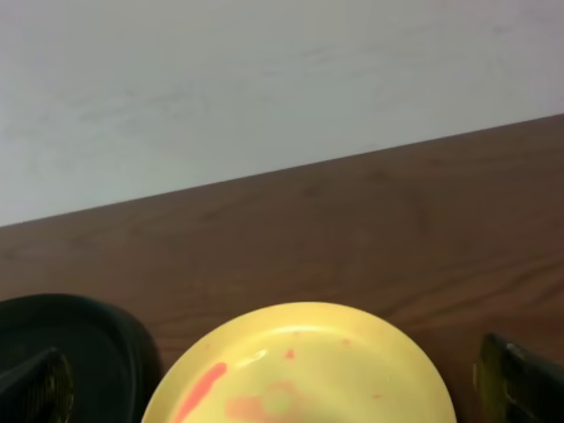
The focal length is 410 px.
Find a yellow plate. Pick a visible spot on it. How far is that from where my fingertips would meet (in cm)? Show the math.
Where the fingertips would meet: at (260, 376), depth ≈ 9.5 cm
Yellow plate: at (305, 380), depth ≈ 27.9 cm
Forward = object depth − fingertip depth = 27.9 − 9.5 = 18.4 cm
Right of the fingertips ≈ 3.1 cm
Down from the fingertips ≈ 7.1 cm
Distance = √(forward² + right² + down²) = √(18.4² + 3.1² + 7.1²) = 20.0 cm
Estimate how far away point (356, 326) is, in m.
0.294
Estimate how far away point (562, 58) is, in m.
0.526
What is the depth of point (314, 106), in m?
0.564
